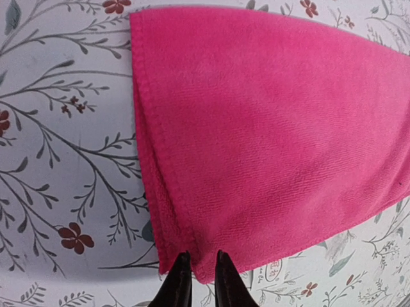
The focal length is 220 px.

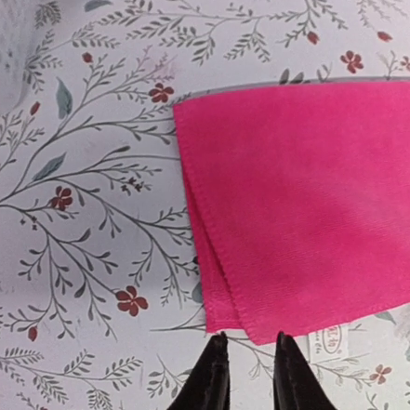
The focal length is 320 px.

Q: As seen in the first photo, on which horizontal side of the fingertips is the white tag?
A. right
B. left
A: A. right
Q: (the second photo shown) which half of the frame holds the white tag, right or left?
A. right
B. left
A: A. right
